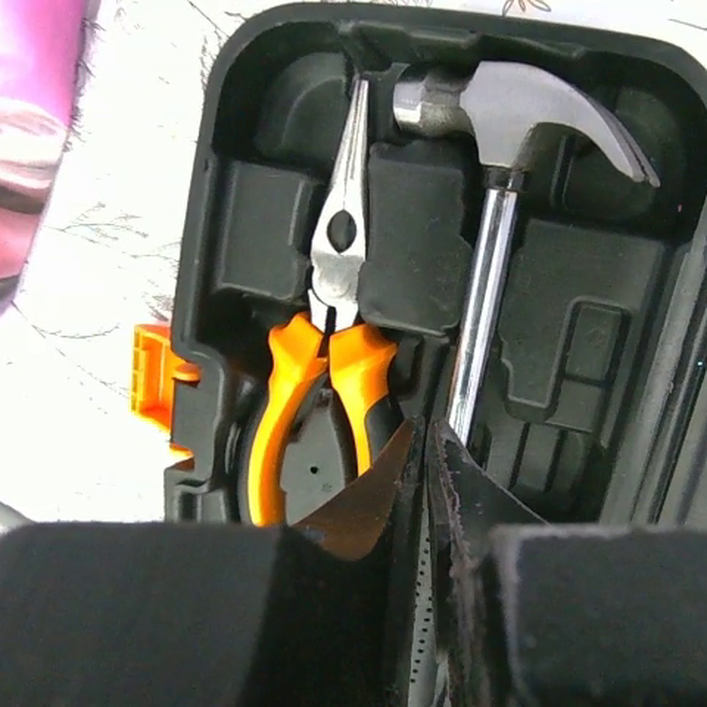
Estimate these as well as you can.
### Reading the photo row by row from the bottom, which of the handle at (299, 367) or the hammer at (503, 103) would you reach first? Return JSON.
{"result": "the handle"}

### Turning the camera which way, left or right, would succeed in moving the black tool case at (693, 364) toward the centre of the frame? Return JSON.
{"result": "right"}

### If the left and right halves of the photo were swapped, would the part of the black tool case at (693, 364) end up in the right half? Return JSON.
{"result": "no"}

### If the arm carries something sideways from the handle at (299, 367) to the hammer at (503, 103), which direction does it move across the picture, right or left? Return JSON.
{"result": "right"}

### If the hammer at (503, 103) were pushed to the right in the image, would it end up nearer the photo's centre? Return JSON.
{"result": "no"}

